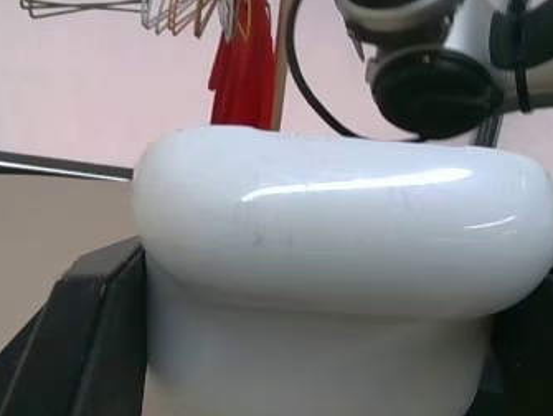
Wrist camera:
- The spot at pixel (501, 200) is how far from the camera? Roughly is fine.
- about 8 centimeters
- Compute the norm of the vector from the spot at pixel (466, 352) to the spot at pixel (548, 7). Roughly is fine.
- about 31 centimeters
- How far is it from the spot at pixel (501, 200) over to the spot at pixel (425, 235)? Roughly is fine.
- about 1 centimeter
